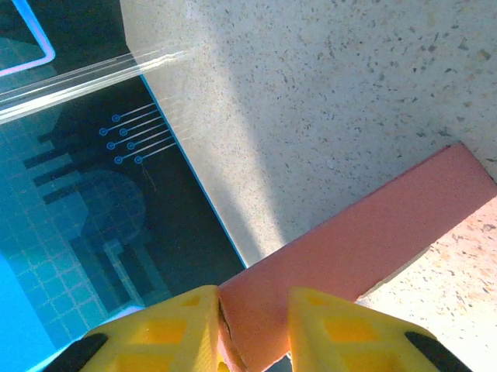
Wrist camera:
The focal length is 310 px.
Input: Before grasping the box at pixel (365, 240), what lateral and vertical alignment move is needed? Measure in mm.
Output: 42 millimetres right and 5 millimetres up to line up with the box at pixel (365, 240).
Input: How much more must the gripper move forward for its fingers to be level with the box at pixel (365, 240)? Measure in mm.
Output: Around 25 millimetres forward.
